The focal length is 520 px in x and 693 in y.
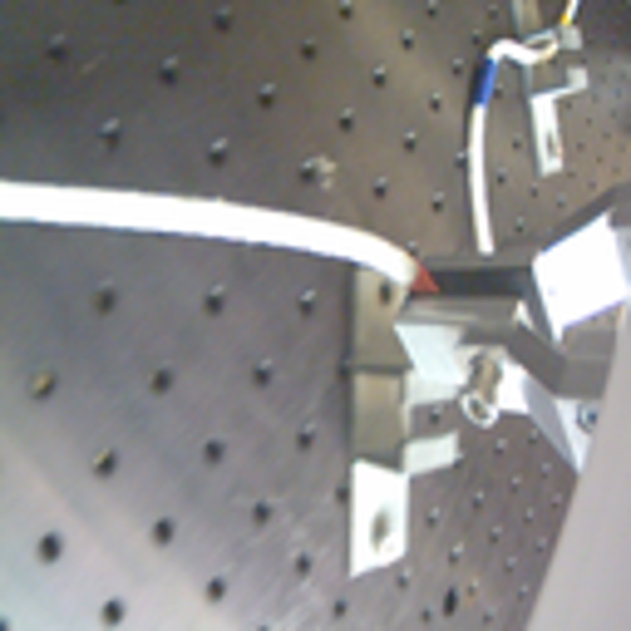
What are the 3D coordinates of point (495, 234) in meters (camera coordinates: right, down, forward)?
(0.093, -0.033, 0.255)

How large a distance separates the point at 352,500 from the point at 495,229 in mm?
131

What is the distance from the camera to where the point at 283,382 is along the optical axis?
0.582ft

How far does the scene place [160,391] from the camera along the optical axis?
0.152 meters

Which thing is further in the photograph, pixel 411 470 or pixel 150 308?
pixel 411 470

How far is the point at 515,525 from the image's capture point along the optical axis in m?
0.271

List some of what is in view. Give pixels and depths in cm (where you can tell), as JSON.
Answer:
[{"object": "clip", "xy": [382, 421], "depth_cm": 20.1}, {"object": "cable", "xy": [199, 219]}]

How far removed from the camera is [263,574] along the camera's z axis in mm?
173

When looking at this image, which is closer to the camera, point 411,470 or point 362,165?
point 411,470

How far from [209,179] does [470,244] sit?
0.442 ft

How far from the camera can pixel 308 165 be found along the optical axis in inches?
7.26

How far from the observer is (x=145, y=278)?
148mm

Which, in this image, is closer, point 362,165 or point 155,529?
point 155,529

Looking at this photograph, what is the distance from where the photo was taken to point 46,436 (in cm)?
13.0

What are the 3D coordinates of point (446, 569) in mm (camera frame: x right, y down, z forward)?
(64, 89, 234)

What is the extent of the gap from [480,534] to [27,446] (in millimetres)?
212

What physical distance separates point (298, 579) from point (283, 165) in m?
0.111

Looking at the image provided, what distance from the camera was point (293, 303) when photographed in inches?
7.08
